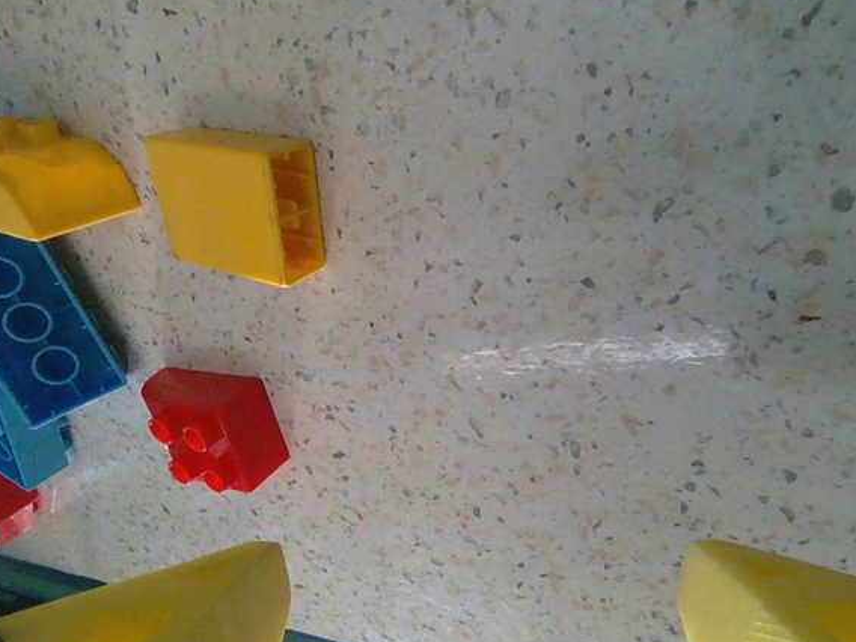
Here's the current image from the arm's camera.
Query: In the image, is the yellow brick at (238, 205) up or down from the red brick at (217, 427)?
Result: Up
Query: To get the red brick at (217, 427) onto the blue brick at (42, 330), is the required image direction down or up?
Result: Up
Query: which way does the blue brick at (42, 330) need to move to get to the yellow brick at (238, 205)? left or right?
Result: Right
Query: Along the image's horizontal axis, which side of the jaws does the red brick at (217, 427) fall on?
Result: Left
